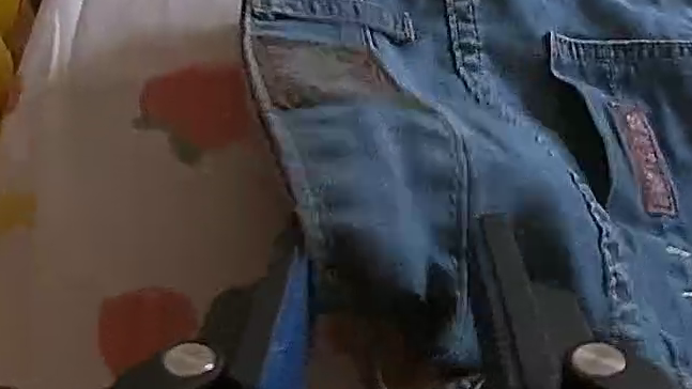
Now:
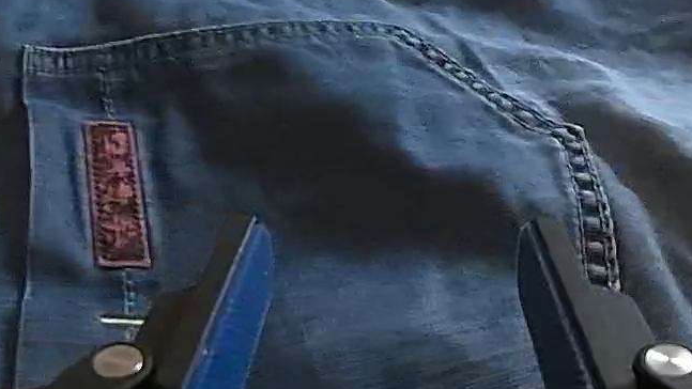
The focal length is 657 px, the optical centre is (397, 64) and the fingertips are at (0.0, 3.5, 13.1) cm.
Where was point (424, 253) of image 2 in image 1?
out of view
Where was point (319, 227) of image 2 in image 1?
out of view
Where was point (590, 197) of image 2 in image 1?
out of view
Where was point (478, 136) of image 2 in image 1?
out of view
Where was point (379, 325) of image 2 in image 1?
out of view
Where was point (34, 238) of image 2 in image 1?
[605, 189]
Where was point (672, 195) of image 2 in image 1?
out of view
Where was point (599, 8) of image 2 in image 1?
out of view
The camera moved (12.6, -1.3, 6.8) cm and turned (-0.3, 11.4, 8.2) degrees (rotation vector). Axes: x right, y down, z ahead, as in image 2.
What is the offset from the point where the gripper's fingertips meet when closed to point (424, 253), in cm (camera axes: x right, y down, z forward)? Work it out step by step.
In image 1: out of view, so can't triangulate
Estimated depth ≈ 16.5 cm
Right of the camera ≈ 0.7 cm
Down from the camera ≈ 4.9 cm
From the fingertips = (right, down, depth) - fingertips = (0.7, 4.9, 16.5) - (0.0, 3.5, 13.1) = (0.7, 1.4, 3.4) cm
Between the fingers? no
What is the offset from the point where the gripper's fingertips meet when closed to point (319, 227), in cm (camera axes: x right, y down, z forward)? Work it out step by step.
In image 1: out of view, so can't triangulate
Estimated depth ≈ 16.9 cm
Right of the camera = (x - centre x) · depth / focal length = (319 - 397) · 16.9 / 657 = -2.0 cm
Down from the camera = (y - centre y) · depth / focal length = (227 - 64) · 16.9 / 657 = 4.2 cm
From the fingertips = (right, down, depth) - fingertips = (-2.0, 4.2, 16.9) - (0.0, 3.5, 13.1) = (-2.0, 0.7, 3.8) cm
Between the fingers? no
